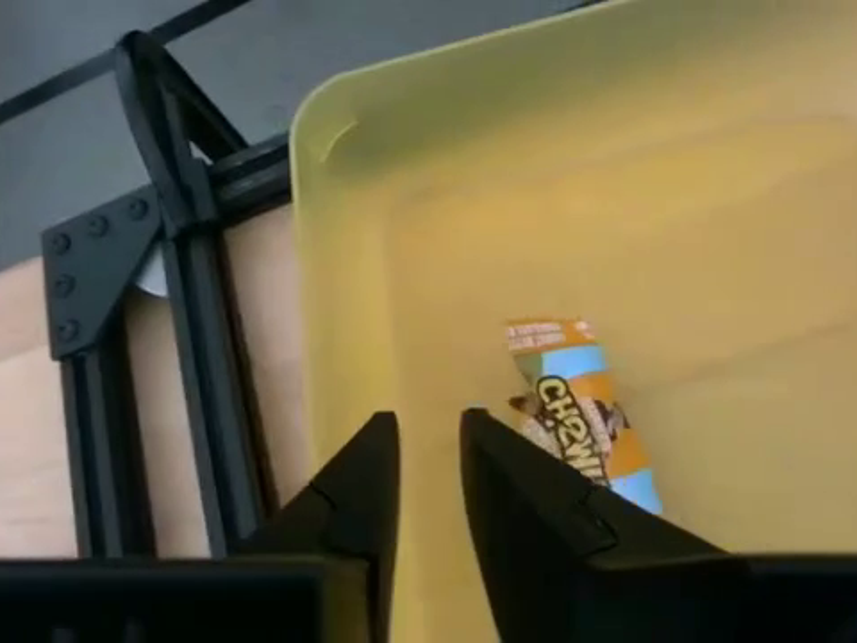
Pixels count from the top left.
Compute the displacement from the fingertips to the yellow tray @ (795, 233) in the end-effector frame. Give it in millimetres. A rough figure will do.

Right: 132 millimetres, up: 19 millimetres and forward: 96 millimetres

Current distance from fingertips to the granola bar @ (579, 402) (millimetres)? A rough figure will do.

About 83 millimetres

